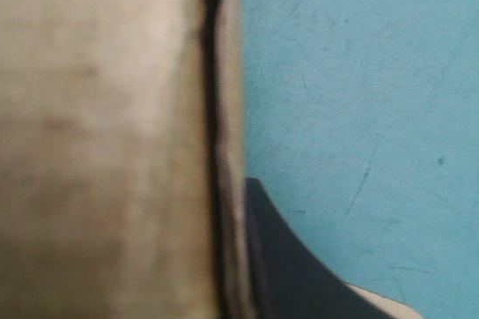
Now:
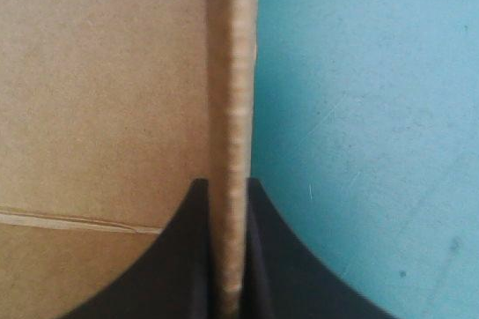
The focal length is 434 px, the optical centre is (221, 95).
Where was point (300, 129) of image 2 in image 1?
[282, 10]
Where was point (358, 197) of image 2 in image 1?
[368, 80]
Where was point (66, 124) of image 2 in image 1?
out of view
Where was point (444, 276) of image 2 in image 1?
out of view
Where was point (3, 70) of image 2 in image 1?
out of view
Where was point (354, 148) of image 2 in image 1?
[352, 22]
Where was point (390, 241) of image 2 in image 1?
[417, 124]
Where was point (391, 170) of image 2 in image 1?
[402, 40]
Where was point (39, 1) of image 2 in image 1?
out of view
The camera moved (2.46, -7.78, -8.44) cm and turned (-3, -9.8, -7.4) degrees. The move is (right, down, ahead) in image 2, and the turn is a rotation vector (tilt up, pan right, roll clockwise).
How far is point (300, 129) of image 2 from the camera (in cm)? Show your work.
Same point in image 1: (282, 10)
Lens distortion: small
Corrected for the turn = (282, 10) rotated by (3, 9.8, 7.4) degrees = (374, -4)
Shift in y = -4 − 129 = -133 px
Pixels from centre = -4 − 95 = -99 px
Depth = (focal length × move down − pixels from centre × move ahead) ÷ shift = (434 × (-7.78) − (-99) × (-8.44)) ÷ (-133) = (-3376.52 − 835.56) ÷ (-133) = -4212.08 ÷ (-133) = 31.7 cm
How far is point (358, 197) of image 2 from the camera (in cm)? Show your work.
Same point in image 1: (368, 80)
Lens distortion: small
Corrected for the turn = (368, 80) rotated by (3, 9.8, 7.4) degrees = (459, 81)
Shift in y = 81 − 197 = -116 px
Pixels from centre = 81 − 95 = -14 px
Depth = (focal length × move down − pixels from centre × move ahead) ÷ shift = (434 × (-7.78) − (-14) × (-8.44)) ÷ (-116) = (-3376.52 − 118.16) ÷ (-116) = -3494.68 ÷ (-116) = 30.1 cm
